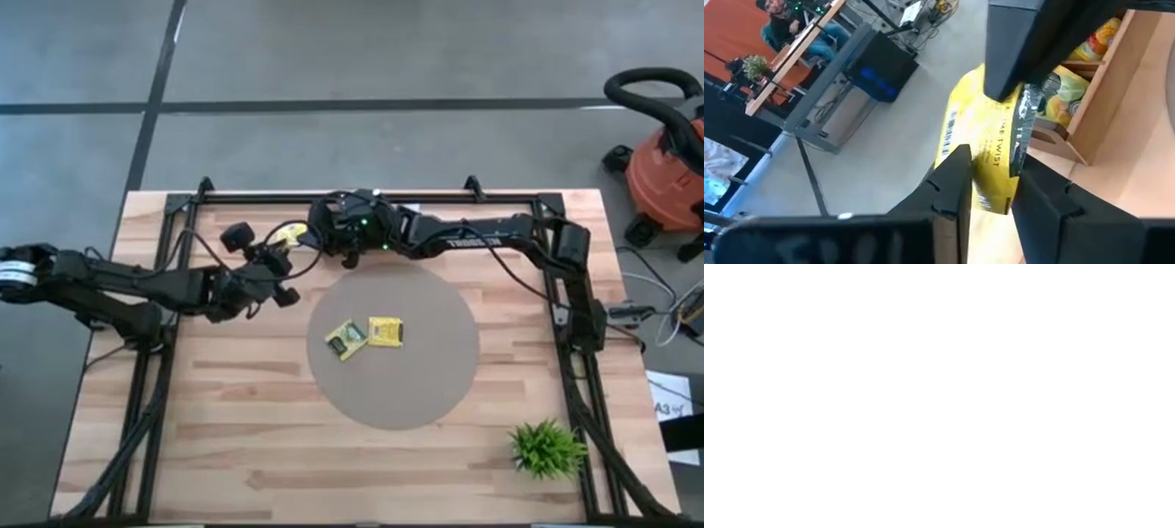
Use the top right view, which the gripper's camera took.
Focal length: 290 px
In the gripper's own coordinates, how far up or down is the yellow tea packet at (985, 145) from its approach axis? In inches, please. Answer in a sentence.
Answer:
The up/down move of the end effector in its own frame that lines it up with the yellow tea packet at (985, 145) is 0.3 inches up.
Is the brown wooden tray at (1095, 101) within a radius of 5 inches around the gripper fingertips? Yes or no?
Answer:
No
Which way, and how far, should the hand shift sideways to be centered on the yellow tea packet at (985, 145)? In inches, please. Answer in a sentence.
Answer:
Compared with the fingertips, the yellow tea packet at (985, 145) sits off to the side by 0.1 inches left.
